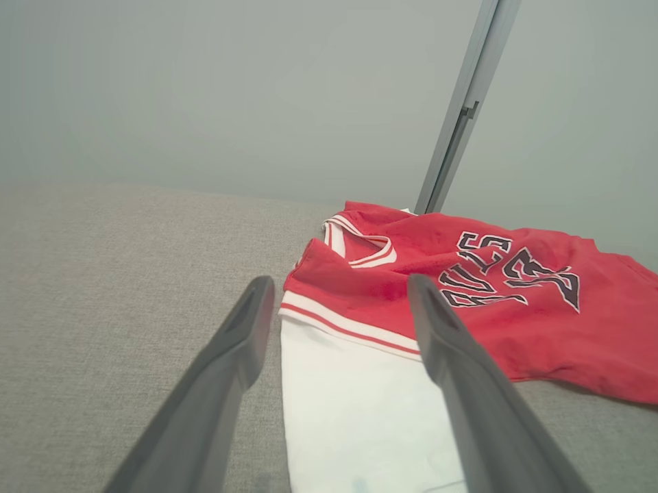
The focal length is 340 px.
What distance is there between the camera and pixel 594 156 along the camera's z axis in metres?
0.73

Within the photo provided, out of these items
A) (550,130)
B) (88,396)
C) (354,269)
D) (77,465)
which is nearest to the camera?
(77,465)

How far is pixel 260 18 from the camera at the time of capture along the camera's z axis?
1.785ft

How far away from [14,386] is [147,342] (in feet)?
0.22

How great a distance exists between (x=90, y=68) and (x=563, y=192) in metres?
0.99

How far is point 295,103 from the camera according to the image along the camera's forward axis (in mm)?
623

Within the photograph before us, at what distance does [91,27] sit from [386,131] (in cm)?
52.5

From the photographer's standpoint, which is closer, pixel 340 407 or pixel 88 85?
pixel 340 407

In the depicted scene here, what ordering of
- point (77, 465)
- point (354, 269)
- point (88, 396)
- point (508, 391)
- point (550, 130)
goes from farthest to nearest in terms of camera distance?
1. point (550, 130)
2. point (354, 269)
3. point (88, 396)
4. point (77, 465)
5. point (508, 391)

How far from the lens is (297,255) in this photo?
1.046ft

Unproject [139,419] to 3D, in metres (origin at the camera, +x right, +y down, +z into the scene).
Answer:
(-0.096, 0.088, 0.176)

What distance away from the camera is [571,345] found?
24.3 centimetres

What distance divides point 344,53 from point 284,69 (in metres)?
0.11

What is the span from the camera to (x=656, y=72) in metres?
0.63

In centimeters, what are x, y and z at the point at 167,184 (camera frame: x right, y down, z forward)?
(-31.8, -12.2, 68.0)

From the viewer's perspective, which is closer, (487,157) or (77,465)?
(77,465)

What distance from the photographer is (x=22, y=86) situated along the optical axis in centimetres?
55.7

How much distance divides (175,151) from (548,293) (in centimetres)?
64.1

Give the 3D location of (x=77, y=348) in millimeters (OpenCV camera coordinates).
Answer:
(-149, 60, 204)

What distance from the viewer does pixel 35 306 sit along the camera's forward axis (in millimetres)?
227

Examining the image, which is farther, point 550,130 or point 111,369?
point 550,130

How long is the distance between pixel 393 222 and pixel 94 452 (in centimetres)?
29.4

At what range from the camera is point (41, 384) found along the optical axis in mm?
184
